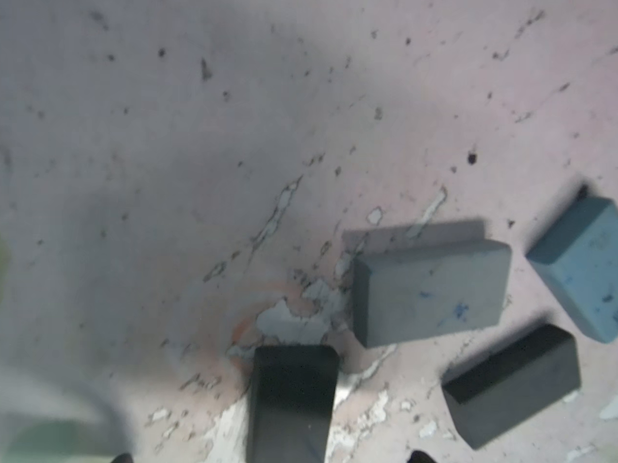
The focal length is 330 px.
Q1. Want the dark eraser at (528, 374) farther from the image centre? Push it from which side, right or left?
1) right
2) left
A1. 2

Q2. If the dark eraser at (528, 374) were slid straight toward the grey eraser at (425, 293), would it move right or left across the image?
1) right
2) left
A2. 2

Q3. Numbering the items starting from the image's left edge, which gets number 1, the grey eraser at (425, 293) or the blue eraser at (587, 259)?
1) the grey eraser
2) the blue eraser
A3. 1

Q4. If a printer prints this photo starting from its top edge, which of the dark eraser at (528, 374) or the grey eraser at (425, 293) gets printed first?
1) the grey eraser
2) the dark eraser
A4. 1

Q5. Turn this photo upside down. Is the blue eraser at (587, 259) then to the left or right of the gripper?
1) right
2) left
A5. 2

